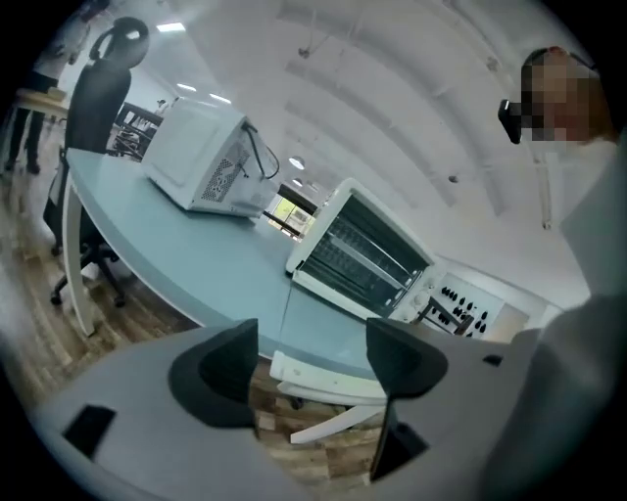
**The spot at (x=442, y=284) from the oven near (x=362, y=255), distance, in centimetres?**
approx 572 cm

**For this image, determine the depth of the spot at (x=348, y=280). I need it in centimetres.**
It's roughly 39 cm from the lens.

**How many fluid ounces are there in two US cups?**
16 US fluid ounces

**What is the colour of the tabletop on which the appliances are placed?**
Pale blue-green

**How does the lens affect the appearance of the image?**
The wide-angle lens bends straight lines into curves and leaves dark, rounded corners around the scene.

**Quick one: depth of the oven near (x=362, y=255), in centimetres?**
Roughly 35 cm.

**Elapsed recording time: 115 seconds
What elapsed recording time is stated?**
The stated elapsed recording time is 115 seconds.

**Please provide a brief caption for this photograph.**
Gripper's view of appliances on a workspace table

